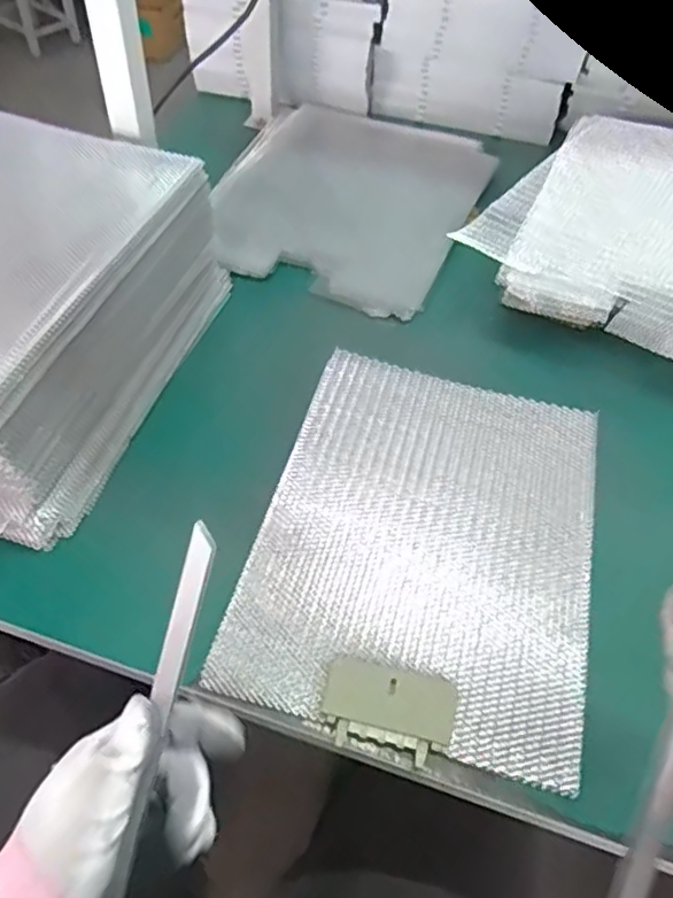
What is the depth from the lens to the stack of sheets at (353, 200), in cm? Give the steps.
Edge pixels: (221, 178), (450, 250)
True size across the line of sight ≈ 28.3 cm
Apparent size = √((450 − 221)² + (250 − 178)²) = 240 px
Focal length ≈ 690 px
Depth = focal length × true size / apparent size = 690 × 28.3 / 240 = 81.4 cm
